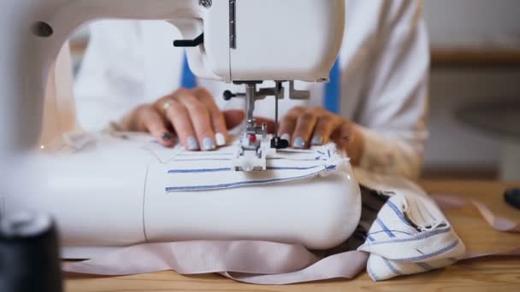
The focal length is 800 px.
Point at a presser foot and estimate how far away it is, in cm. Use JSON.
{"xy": [252, 153], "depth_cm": 56.0}
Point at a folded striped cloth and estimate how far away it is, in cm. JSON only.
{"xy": [227, 178], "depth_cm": 54.1}
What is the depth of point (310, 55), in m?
0.529
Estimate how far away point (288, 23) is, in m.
0.524
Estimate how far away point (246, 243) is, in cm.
54.5
